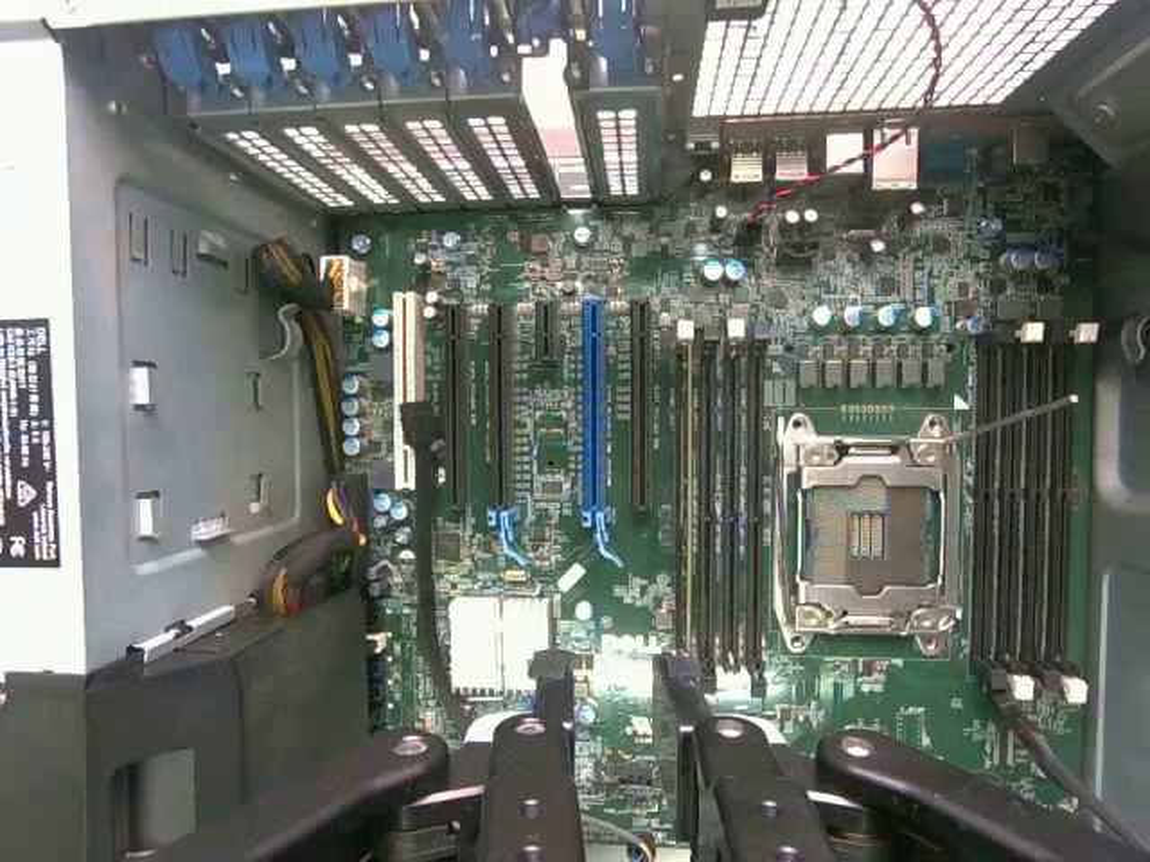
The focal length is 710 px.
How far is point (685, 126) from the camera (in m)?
0.27
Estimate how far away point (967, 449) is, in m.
0.29
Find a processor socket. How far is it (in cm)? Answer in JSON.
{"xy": [865, 503], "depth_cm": 29.7}
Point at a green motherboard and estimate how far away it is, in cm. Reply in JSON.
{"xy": [636, 351], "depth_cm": 30.2}
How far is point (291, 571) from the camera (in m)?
0.26
